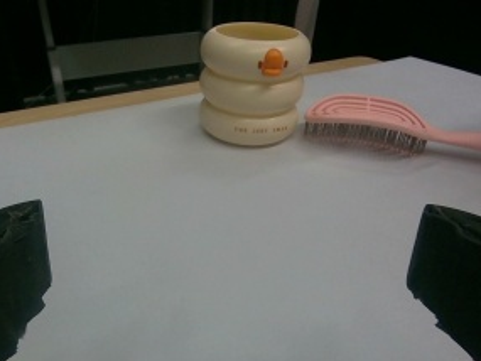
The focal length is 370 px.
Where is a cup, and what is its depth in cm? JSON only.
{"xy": [255, 53], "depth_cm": 30.8}
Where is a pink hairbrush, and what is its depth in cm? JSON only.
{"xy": [372, 122], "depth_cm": 34.6}
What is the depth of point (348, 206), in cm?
28.9
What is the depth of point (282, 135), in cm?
36.2
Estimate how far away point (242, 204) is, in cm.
28.8
